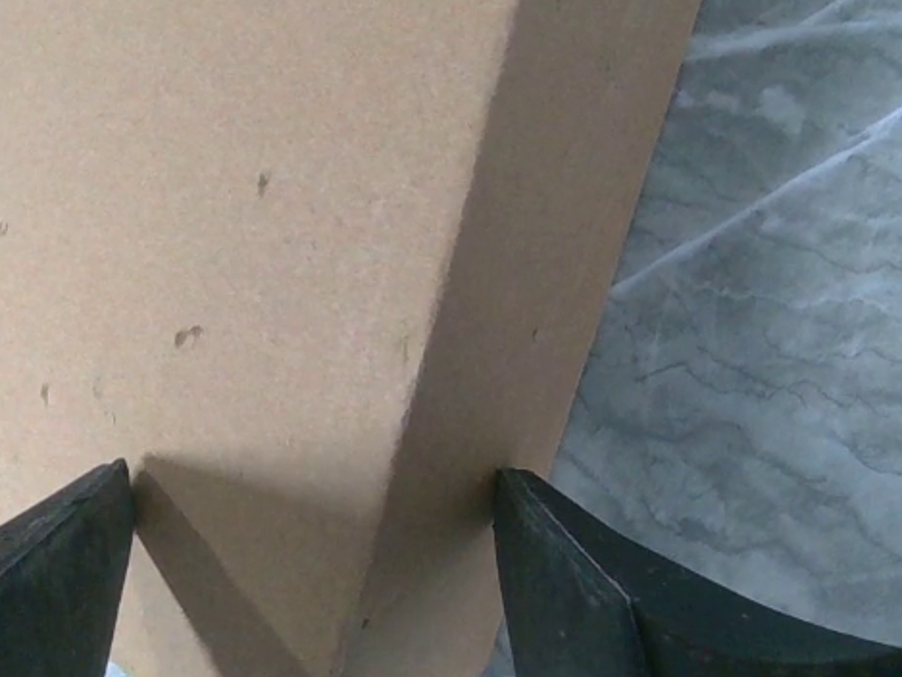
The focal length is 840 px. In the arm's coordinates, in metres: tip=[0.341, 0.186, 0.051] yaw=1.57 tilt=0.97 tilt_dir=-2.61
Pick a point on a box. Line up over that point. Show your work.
Box: at (235, 158)
Going straight down, the gripper lands at: (317, 485)
Error right in the picture ≈ -0.001 m
Error up in the picture ≈ 0.054 m
Picture right, in the arm's axes = (cos(yaw), sin(yaw)) = (cos(1.57), sin(1.57)) = (0.001, 1.000)
Picture up, in the arm's axes = (-sin(yaw), cos(yaw)) = (-1.000, 0.001)
Move = error right × picture right + error up × picture up = -0.001 × (0.001, 1.000) + 0.054 × (-1.000, 0.001) = (-0.054, -0.001) m
New position = tip + move = (0.341, 0.186) + (-0.054, -0.001) = (0.287, 0.185) m
Distance to move = √((-0.054)² + (-0.001)²) = 0.054 m
Lined up before moving (within 0.02 m)? 0.054 ≥ 0.02, so no
